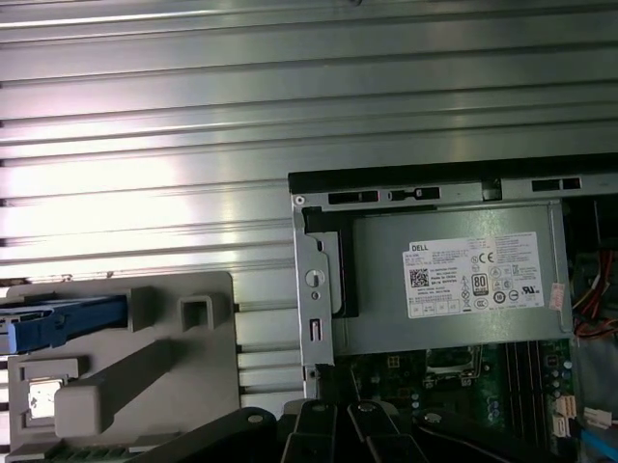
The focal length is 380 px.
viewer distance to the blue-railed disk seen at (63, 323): 24.4 centimetres
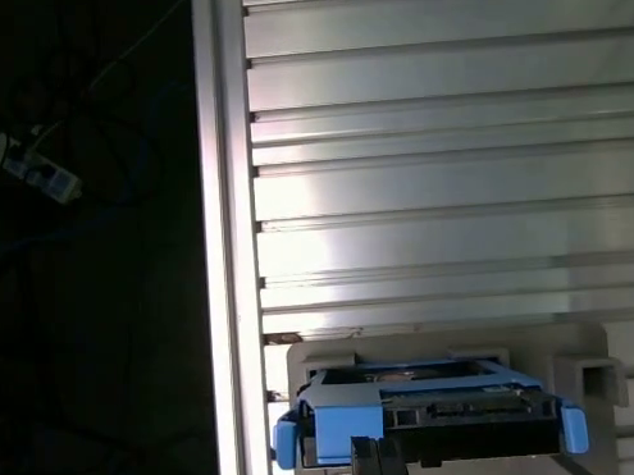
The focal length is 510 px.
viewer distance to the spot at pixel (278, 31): 37.7 centimetres
